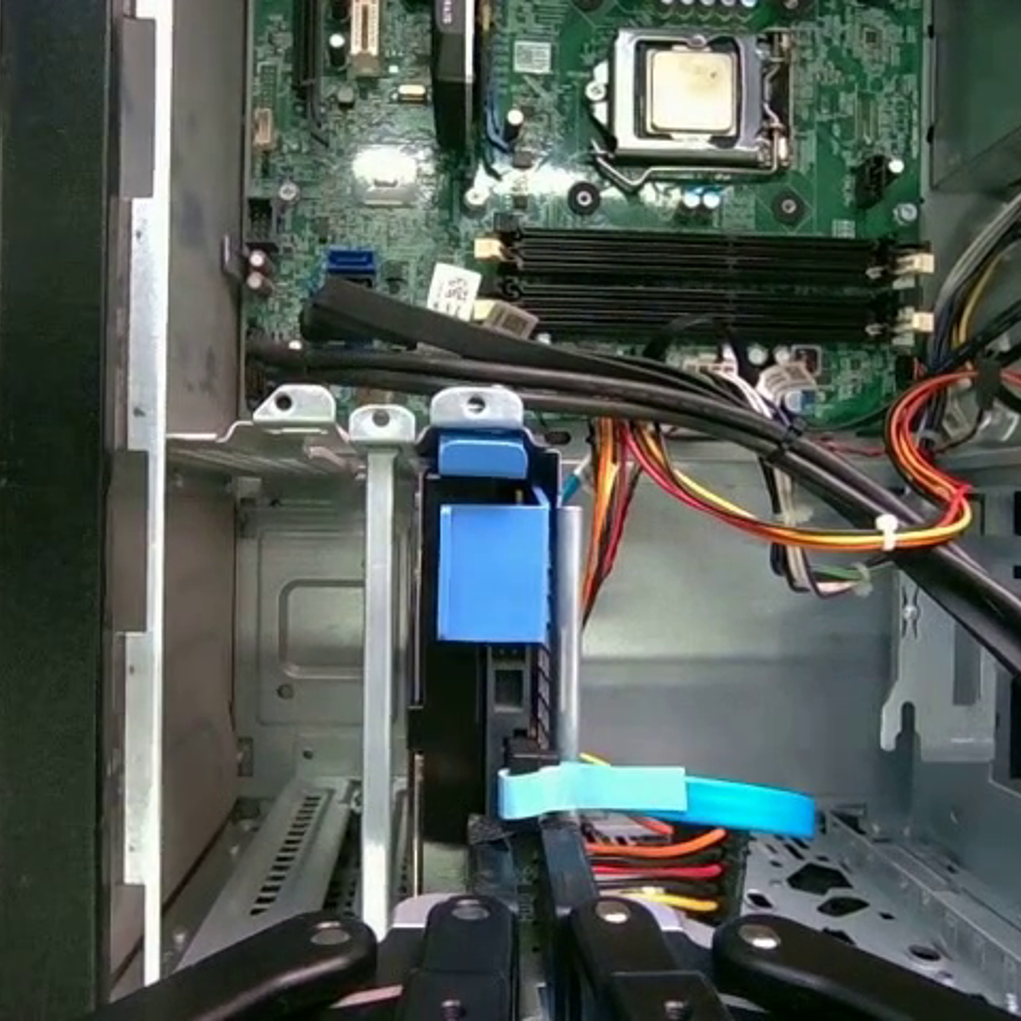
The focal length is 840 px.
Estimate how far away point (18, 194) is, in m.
0.14
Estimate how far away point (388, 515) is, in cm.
16.3
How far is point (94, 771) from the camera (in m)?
0.14
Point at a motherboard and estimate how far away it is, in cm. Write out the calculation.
Location: (617, 175)
Edges: (247, 212), (917, 212)
Apparent span = 917 − 247 = 670 px
Physical span ≈ 24.2 cm
Depth = focal length × physical span / apparent span = 840 × 24.2 / 670 = 30.3 cm
